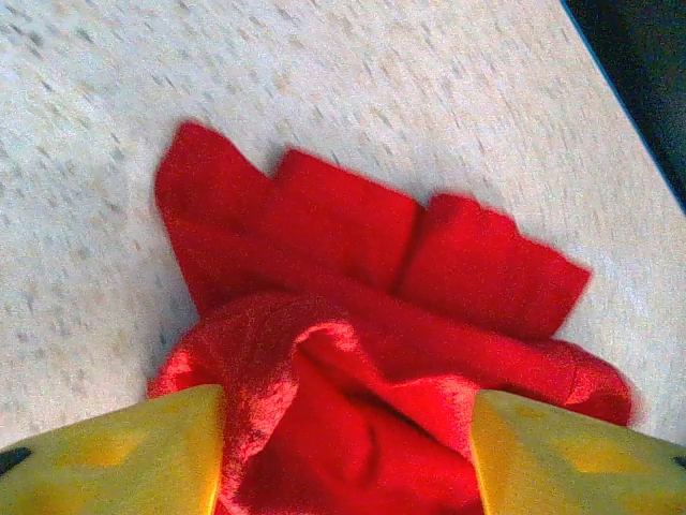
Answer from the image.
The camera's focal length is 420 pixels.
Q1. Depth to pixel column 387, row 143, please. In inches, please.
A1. ~7 in.

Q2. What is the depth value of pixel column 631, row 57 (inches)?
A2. ~11 in.

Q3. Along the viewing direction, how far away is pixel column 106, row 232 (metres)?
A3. ~0.13 m.

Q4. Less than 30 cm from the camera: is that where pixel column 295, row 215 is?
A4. Yes.

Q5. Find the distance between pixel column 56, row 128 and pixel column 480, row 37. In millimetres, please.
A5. ~191 mm.

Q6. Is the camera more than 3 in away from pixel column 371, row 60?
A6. Yes.

